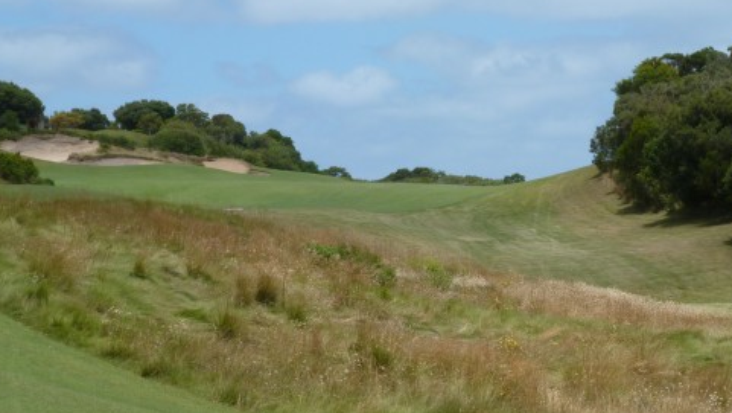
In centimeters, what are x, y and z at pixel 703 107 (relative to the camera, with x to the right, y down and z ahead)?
(1820, -533, 6160)

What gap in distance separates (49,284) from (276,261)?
7093 millimetres

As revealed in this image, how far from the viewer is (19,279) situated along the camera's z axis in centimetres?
1718

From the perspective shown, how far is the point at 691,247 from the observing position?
5450 cm

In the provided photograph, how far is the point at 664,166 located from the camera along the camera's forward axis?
202 ft

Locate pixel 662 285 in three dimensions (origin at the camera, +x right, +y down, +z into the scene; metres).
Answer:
(12.21, 3.25, 47.17)

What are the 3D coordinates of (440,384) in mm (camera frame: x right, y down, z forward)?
(958, 2288, 14700)

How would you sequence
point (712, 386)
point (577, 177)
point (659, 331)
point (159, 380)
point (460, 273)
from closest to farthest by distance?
point (159, 380) → point (712, 386) → point (659, 331) → point (460, 273) → point (577, 177)

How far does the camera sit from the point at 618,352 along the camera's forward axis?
63.7 feet

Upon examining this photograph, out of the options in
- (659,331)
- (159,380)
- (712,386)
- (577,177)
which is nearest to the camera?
(159,380)

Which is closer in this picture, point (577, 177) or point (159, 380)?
point (159, 380)

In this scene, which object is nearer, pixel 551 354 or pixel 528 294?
pixel 551 354

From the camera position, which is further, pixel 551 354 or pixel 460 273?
pixel 460 273

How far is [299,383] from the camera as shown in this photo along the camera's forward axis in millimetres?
14284

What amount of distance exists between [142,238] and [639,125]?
1964 inches

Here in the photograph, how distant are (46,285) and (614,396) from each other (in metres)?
8.48

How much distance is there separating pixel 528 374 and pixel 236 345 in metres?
4.26

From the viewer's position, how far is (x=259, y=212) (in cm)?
4206

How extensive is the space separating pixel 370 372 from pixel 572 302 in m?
12.1

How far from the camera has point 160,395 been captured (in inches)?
509

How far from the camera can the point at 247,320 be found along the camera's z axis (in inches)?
742

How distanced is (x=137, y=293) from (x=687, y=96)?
52.4 metres

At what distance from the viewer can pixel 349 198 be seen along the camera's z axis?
7562cm
